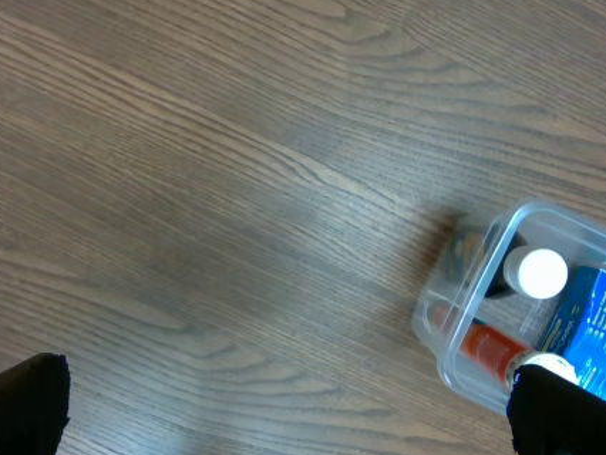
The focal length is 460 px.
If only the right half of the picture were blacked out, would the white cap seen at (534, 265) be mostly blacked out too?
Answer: yes
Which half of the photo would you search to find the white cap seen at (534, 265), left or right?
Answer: right
